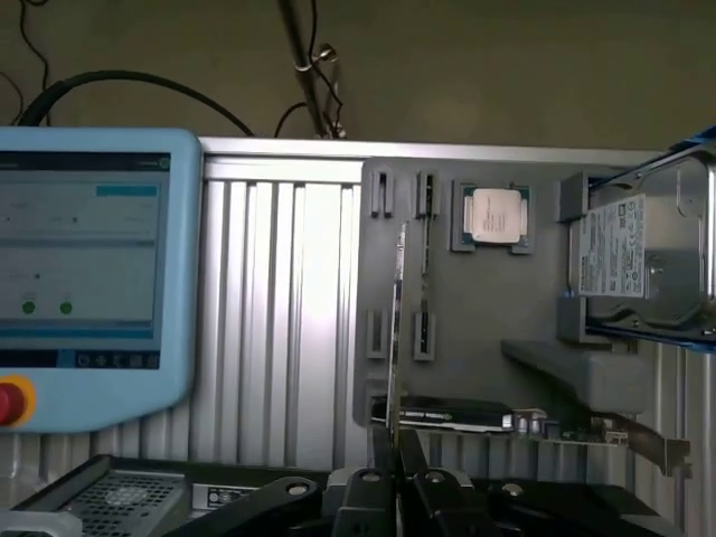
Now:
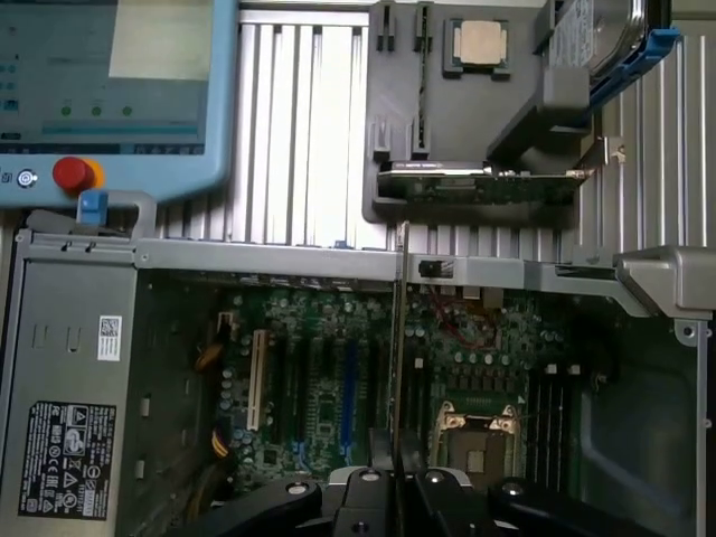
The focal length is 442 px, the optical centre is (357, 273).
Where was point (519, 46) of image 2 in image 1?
[542, 216]
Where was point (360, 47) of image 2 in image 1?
[351, 203]
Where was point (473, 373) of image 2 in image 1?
out of view
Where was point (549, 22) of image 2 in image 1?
[581, 205]
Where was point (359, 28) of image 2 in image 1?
[350, 184]
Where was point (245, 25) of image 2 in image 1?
[212, 181]
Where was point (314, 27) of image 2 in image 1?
[296, 183]
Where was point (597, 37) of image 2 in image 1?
[651, 279]
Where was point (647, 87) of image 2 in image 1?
hidden
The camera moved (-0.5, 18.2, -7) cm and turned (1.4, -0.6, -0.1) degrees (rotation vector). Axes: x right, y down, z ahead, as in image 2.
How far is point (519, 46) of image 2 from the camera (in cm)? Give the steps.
Same point in image 1: (542, 216)
Lens distortion: small
With the camera's turn undone = (542, 216) rotated by (-1.4, 0.6, 0.1) degrees = (547, 227)
Disparity in y = 227 - 46 = 181 px
Pixels from centre = 227 - 273 = -46 px
Depth = (focal length * move down - pixels from centre * move ahead) / disparity = (442 * 18.2 - (-46) * (-7)) / 181 = (8044.4 - 322) / 181 = 7722.4 / 181 = 42.7 cm
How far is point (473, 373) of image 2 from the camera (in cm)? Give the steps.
Same point in image 1: out of view, so can't triangulate
Estimated depth ~ 39.5 cm
